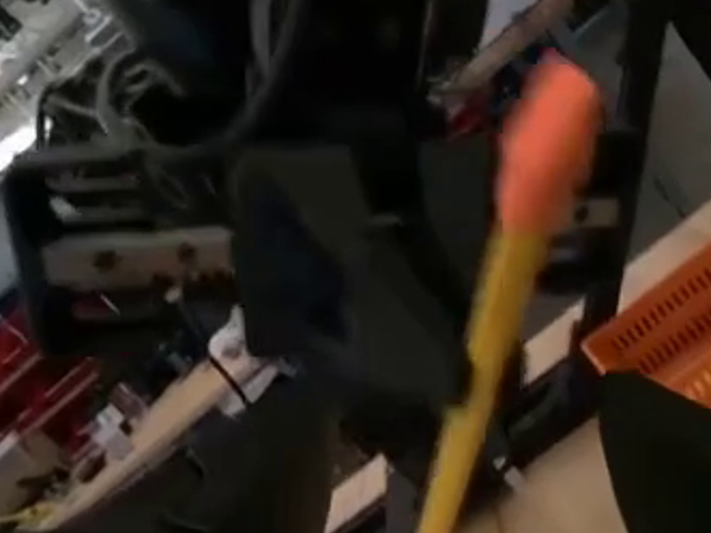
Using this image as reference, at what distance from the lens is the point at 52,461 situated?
113.00 inches

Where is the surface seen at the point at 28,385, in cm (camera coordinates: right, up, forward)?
(-210.0, -77.6, 467.8)

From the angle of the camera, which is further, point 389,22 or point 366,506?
point 366,506

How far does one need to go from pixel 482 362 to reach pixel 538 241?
2.9cm

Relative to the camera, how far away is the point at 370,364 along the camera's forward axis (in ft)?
0.501

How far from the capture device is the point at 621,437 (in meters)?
0.094

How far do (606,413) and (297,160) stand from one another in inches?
4.05

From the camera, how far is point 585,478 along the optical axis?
18.89 inches

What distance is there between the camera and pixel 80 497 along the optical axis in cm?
227.9

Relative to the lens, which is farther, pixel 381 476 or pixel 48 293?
pixel 381 476

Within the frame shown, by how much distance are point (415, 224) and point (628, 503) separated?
11.2cm

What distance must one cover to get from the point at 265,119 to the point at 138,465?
218.1 cm

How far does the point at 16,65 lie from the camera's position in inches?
165.02

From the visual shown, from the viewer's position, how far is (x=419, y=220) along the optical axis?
0.619ft

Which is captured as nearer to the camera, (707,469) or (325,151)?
(707,469)

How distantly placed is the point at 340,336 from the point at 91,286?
0.067 meters

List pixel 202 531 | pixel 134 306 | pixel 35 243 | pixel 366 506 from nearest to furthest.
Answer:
1. pixel 202 531
2. pixel 35 243
3. pixel 134 306
4. pixel 366 506

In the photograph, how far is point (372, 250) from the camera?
16.0cm

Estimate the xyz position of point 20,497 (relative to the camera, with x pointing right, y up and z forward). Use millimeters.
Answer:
(-1243, -864, 2683)

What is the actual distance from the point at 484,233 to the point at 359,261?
0.036m

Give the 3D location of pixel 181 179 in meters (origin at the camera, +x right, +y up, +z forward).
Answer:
(-0.046, 0.023, 0.191)

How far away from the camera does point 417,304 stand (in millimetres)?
147

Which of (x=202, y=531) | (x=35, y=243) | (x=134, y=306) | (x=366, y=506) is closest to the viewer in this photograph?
(x=202, y=531)
